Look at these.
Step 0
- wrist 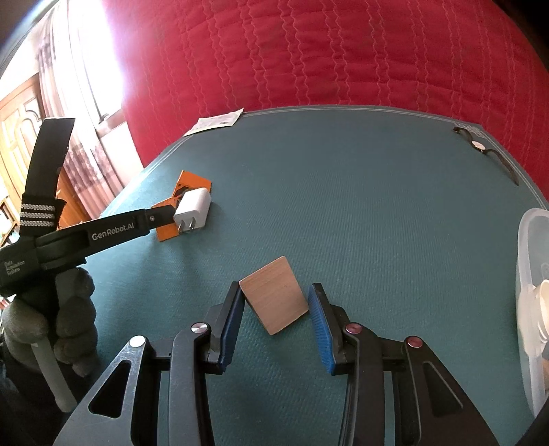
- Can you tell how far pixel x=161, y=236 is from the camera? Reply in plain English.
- Pixel x=161, y=236 is at a depth of 0.200m.
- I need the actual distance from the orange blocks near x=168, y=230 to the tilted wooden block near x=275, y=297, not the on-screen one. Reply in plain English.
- The direct distance between the orange blocks near x=168, y=230 and the tilted wooden block near x=275, y=297 works out to 0.144m.
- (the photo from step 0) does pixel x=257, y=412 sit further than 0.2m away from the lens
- no
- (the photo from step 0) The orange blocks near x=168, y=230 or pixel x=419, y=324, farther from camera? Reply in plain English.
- As for the orange blocks near x=168, y=230 and pixel x=419, y=324, the farther away is the orange blocks near x=168, y=230.
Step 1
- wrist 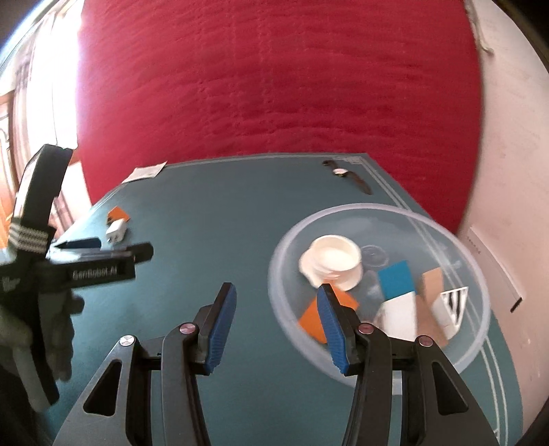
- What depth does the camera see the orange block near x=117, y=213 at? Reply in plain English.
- The distance between the lens and the orange block near x=117, y=213 is 0.333m.
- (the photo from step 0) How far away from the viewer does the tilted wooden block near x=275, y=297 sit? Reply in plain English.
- The estimated depth of the tilted wooden block near x=275, y=297 from the camera is 0.115m.
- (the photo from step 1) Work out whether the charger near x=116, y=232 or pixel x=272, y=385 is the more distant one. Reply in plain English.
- Measured from the camera, the farther of the charger near x=116, y=232 and pixel x=272, y=385 is the charger near x=116, y=232.
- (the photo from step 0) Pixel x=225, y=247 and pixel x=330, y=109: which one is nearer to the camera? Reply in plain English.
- In the comparison between pixel x=225, y=247 and pixel x=330, y=109, the closer to the camera is pixel x=225, y=247.
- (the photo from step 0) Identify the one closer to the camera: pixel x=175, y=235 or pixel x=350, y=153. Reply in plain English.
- For pixel x=175, y=235 versus pixel x=350, y=153, closer to the camera is pixel x=175, y=235.
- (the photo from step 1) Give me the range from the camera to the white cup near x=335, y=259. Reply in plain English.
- The white cup near x=335, y=259 sits 0.201m from the camera.
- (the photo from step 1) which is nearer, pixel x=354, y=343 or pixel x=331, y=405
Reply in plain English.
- Of pixel x=354, y=343 and pixel x=331, y=405, the lower depth value goes to pixel x=354, y=343.
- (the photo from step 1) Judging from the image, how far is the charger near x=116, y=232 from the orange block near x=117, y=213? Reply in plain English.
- In the real scene, the charger near x=116, y=232 and the orange block near x=117, y=213 are separated by 0.085m, point to point.
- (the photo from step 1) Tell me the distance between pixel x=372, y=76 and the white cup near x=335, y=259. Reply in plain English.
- The actual distance between pixel x=372, y=76 and the white cup near x=335, y=259 is close to 0.572m.
